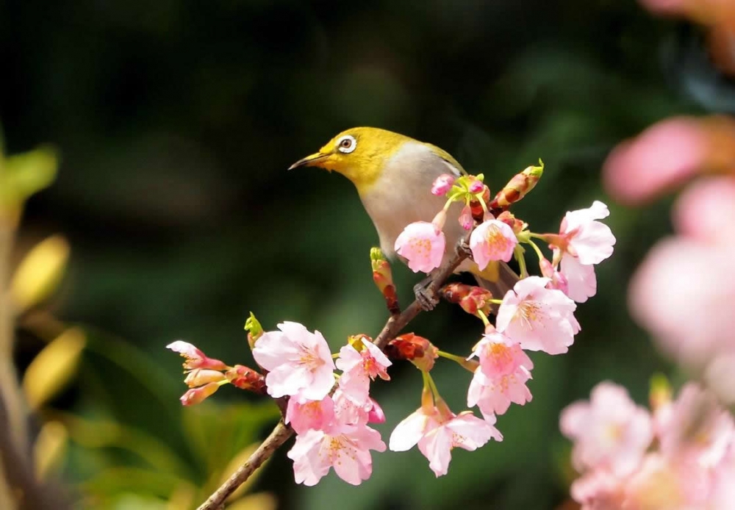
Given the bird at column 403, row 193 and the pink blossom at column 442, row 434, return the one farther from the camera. bird
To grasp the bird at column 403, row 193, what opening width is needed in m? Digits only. 0.034
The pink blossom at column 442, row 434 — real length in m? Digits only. 0.029
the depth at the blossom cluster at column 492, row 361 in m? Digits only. 0.318
